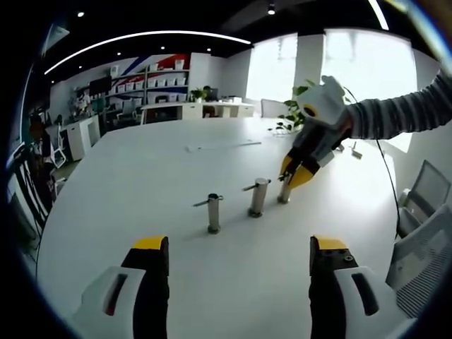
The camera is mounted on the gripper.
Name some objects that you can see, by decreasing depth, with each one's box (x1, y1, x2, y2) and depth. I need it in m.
- white storage bin: [177, 94, 187, 102], 4.168 m
- white storage bin: [177, 78, 186, 86], 3.945 m
- white storage bin: [167, 78, 176, 86], 3.794 m
- white storage bin: [157, 79, 166, 87], 3.635 m
- white storage bin: [174, 59, 184, 70], 3.632 m
- white storage bin: [133, 98, 143, 107], 3.489 m
- white storage bin: [148, 78, 156, 88], 3.481 m
- white storage bin: [135, 81, 144, 90], 3.312 m
- green potted plant: [191, 88, 207, 102], 2.846 m
- white cabinet: [182, 102, 203, 119], 2.523 m
- white desk: [141, 102, 255, 124], 2.481 m
- gray mesh chair: [261, 99, 289, 118], 1.609 m

